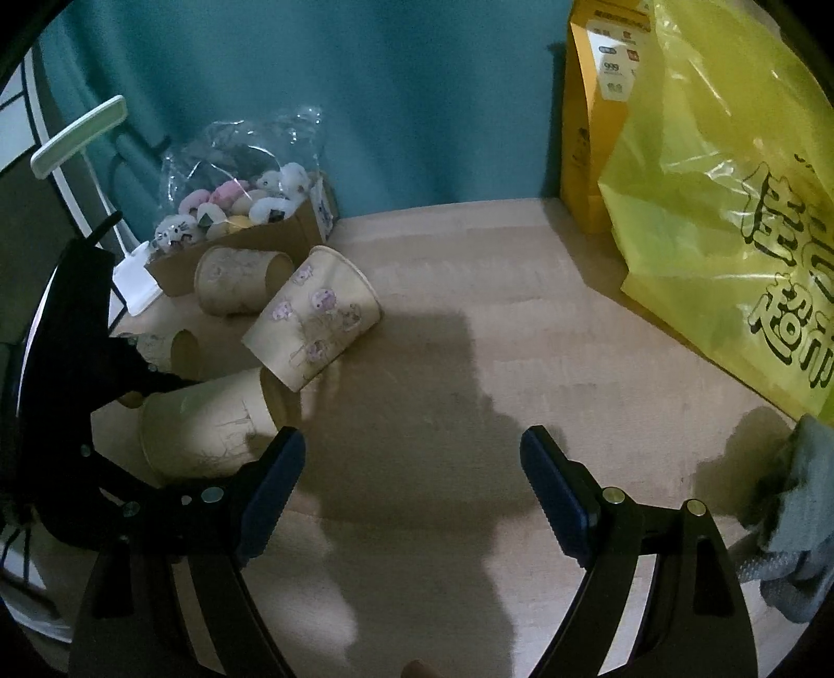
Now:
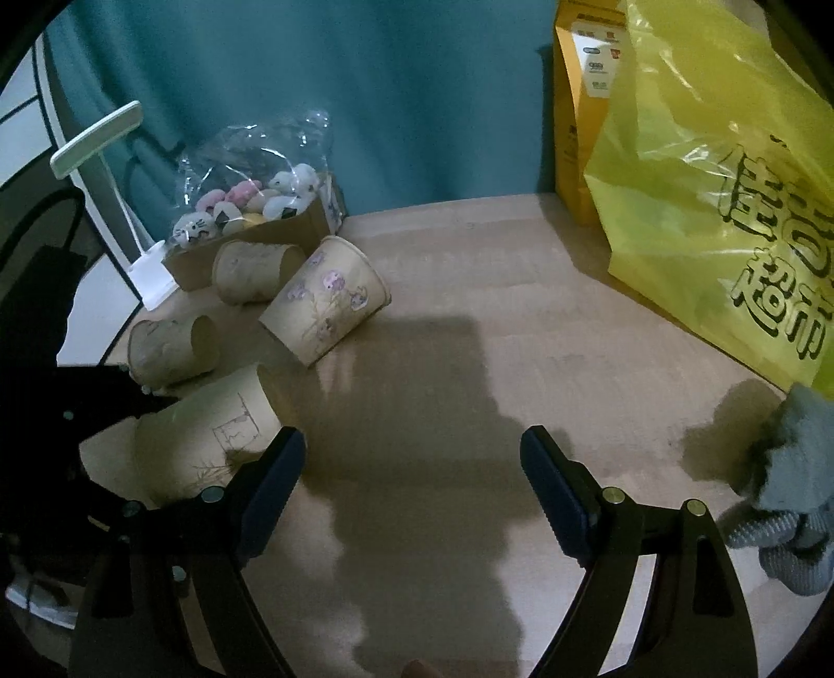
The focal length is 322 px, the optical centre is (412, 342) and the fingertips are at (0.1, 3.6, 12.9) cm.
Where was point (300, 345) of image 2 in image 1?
[287, 370]
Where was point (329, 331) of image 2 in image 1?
[319, 354]
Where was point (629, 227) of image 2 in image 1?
[646, 243]
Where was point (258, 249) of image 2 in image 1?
[243, 257]
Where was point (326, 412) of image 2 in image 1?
[317, 437]
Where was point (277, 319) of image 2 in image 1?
[261, 340]
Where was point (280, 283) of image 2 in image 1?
[266, 295]
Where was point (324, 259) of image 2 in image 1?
[313, 273]
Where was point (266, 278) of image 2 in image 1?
[251, 289]
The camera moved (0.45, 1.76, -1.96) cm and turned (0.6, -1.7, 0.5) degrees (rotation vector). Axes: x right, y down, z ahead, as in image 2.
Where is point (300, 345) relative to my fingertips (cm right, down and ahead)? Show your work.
In image 1: (287, 370)
Lens distortion: small
Corrected for the turn = (287, 370) rotated by (-0.6, 1.7, -0.5) degrees = (298, 374)
Shift in y = 374 − 345 = 29 px
Pixels from centre = 374 − 342 = 32 px
Depth = (focal length × move down − pixels from centre × move ahead) / shift = (322 × 1.76 − 32 × (-1.96)) / 29 = (566.72 − (-62.72)) / 29 = 629.44 / 29 = 21.7 cm
Right of the camera ≈ -7.9 cm
Down from the camera ≈ 0.2 cm
Offset = (right, down, depth) − fingertips = (-7.9, 0.2, 21.7) − (0.1, 3.6, 12.9) = (-8.0, -3.4, 8.8) cm
Would closing now pinch that exact spot? no
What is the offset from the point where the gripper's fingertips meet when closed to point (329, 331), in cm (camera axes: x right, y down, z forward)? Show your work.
In image 1: (319, 354)
Lens distortion: small
Corrected for the turn = (319, 354) rotated by (-0.6, 1.7, -0.5) degrees = (329, 358)
Shift in y = 358 − 331 = 27 px
Pixels from centre = 358 − 342 = 16 px
Depth = (focal length × move down − pixels from centre × move ahead) / shift = (322 × 1.76 − 16 × (-1.96)) / 27 = (566.72 − (-31.36)) / 27 = 598.08 / 27 = 22.2 cm
Right of the camera = (x − centre x) × depth / focal length = (329 − 412) × 22.2 / 322 = -5.7 cm
Down from the camera = (y − centre y) × depth / focal length = (331 − 342) × 22.2 / 322 = -0.8 cm
Offset = (right, down, depth) − fingertips = (-5.7, -0.8, 22.2) − (0.1, 3.6, 12.9) = (-5.8, -4.4, 9.3) cm
Would closing now pinch that exact spot? no
